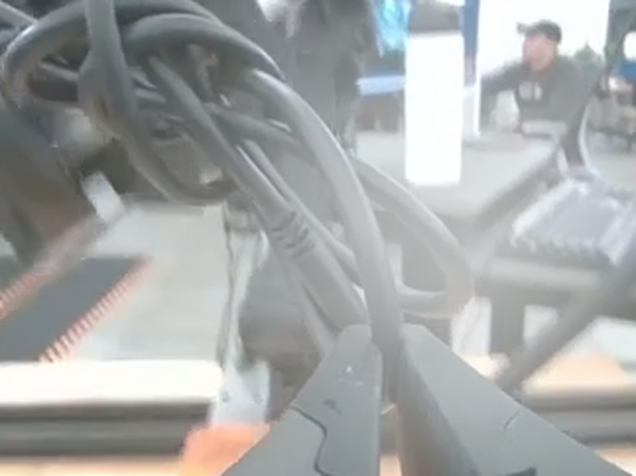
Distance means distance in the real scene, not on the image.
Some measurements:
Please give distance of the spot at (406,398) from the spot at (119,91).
Roughly 7.3 cm.
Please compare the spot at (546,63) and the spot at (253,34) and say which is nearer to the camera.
Should be the spot at (253,34).
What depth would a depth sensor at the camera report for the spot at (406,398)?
The camera is 8.7 cm from the spot at (406,398).
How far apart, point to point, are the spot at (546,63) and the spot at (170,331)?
roughly 260.9 cm
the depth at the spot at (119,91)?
11.4 cm, roughly.
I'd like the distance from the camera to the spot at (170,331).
I'd estimate 286.4 cm.
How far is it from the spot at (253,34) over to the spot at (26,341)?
Around 286.5 cm.
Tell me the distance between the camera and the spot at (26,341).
275.6 cm or so.
